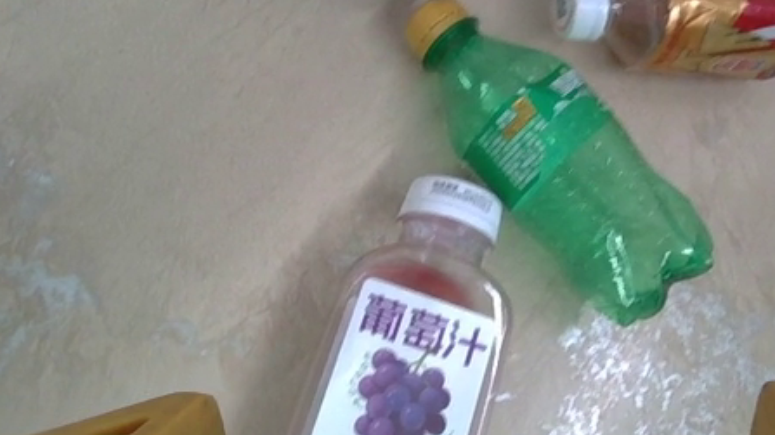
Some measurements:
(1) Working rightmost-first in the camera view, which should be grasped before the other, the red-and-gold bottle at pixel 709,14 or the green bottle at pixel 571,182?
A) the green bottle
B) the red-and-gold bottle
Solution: B
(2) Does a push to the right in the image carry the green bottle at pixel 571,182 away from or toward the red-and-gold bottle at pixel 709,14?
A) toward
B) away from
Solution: A
